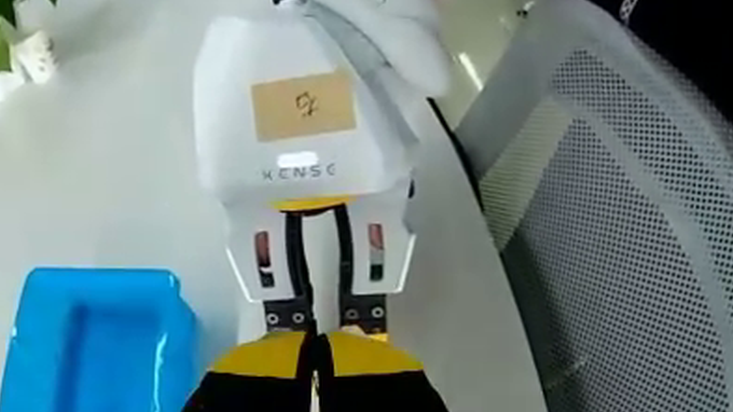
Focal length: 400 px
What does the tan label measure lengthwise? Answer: about 0.027 meters
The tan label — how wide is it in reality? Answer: about 0.016 meters
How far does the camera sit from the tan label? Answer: about 0.107 meters
